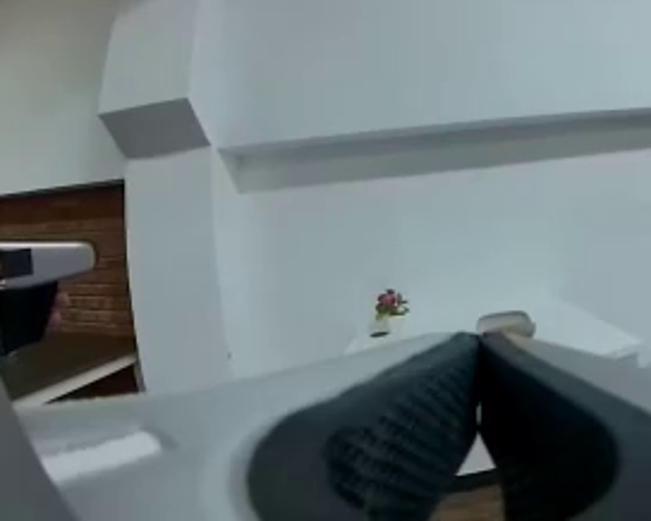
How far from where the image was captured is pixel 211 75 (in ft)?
4.396

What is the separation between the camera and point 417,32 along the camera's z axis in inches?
45.59

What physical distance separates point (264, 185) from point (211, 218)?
0.265 meters

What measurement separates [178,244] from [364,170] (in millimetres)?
748

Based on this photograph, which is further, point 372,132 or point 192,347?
point 192,347

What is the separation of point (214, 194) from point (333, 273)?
0.529 metres

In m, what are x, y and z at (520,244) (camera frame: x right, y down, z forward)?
(0.743, -0.031, 1.286)

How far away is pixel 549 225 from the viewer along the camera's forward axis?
1246 mm

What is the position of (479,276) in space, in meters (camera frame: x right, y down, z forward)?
(0.580, 0.081, 1.343)

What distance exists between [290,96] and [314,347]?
966 millimetres

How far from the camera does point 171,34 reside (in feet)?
4.004

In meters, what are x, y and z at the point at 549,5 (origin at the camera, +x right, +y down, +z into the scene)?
(0.828, -1.008, 0.999)

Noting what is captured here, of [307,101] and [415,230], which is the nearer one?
[307,101]

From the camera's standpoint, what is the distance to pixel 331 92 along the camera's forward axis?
4.141 feet

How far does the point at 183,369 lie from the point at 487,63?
1.616 m

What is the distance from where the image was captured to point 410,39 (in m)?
1.168

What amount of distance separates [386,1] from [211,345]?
4.748ft

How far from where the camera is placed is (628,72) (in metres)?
0.937

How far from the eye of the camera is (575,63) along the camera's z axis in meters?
1.000

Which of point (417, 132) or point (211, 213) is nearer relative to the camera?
point (417, 132)

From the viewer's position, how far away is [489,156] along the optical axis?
4.194 ft
